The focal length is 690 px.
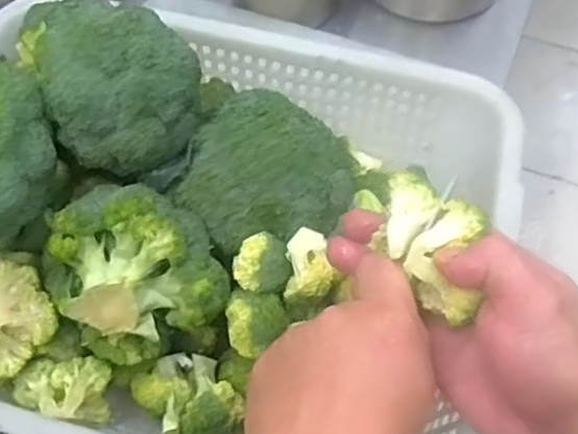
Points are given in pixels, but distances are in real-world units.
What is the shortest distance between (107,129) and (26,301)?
112 millimetres

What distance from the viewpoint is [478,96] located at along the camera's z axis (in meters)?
0.464

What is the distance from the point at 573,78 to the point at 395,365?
5.726ft

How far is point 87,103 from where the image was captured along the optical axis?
39.4 centimetres

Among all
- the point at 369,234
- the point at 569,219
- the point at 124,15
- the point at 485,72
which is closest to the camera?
the point at 369,234

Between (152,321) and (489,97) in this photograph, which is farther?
(489,97)

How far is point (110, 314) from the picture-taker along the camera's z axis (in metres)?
0.397

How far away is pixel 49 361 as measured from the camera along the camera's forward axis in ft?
1.385

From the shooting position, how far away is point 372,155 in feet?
1.745

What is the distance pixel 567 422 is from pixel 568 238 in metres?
1.344

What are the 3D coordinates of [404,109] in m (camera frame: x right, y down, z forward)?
(0.084, -0.079, 0.503)

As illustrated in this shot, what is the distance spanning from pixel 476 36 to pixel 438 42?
44 mm

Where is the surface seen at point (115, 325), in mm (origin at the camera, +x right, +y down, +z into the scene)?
(-100, 63, 398)

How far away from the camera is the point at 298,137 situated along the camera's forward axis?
1.455ft

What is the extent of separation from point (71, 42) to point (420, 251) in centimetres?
23.6

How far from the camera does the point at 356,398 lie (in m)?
0.281

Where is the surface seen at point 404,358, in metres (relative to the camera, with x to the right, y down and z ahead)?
(0.049, 0.061, 0.294)

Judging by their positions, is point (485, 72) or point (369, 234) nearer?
point (369, 234)

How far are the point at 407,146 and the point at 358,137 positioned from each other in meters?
0.038

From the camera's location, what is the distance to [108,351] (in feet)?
1.402

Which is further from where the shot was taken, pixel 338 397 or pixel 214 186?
pixel 214 186

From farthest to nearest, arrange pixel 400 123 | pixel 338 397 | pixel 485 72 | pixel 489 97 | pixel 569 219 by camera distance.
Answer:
1. pixel 569 219
2. pixel 485 72
3. pixel 400 123
4. pixel 489 97
5. pixel 338 397

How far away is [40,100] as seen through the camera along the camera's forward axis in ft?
1.298
